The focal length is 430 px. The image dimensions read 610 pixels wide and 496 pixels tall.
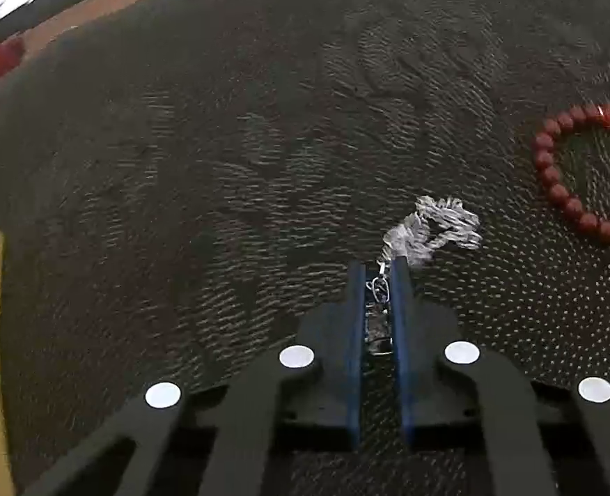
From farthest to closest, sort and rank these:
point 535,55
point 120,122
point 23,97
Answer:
point 23,97 → point 120,122 → point 535,55

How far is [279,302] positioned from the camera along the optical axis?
5.68 inches

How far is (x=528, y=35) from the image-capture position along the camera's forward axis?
6.64 inches

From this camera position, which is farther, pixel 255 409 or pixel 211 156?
pixel 211 156

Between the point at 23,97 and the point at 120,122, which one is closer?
the point at 120,122

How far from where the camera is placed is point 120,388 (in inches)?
5.62

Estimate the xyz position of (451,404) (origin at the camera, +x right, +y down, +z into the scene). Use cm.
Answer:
(2.6, 3.0, 7.3)

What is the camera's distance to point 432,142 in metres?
0.156

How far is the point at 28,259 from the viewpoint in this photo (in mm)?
175

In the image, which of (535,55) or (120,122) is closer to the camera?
(535,55)

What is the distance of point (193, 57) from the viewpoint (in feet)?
0.671

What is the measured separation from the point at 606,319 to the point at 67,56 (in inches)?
12.91

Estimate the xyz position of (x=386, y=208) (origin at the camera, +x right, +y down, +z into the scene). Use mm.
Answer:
(29, -14, 150)

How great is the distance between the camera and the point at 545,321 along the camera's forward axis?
12.2 centimetres

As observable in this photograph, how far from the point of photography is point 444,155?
0.501 ft

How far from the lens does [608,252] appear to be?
12.4cm

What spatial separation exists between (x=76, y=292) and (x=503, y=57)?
8.48 inches

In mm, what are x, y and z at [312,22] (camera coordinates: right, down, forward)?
(1, -115, 198)

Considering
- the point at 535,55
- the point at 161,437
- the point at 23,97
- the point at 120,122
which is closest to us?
the point at 161,437

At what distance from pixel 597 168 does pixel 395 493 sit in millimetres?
138

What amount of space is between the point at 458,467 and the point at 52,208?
0.199 metres

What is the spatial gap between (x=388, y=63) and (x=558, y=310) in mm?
127

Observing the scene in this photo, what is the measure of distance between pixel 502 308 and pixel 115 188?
0.537 ft
